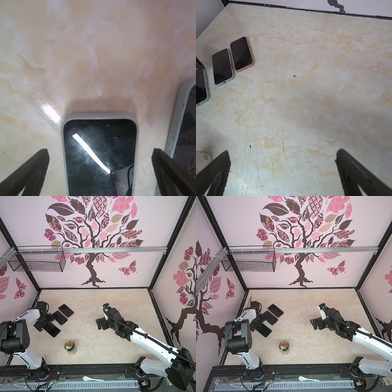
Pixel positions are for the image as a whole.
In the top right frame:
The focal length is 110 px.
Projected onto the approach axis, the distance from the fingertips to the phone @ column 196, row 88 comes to 0.30 m.
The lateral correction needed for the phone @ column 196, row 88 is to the left.
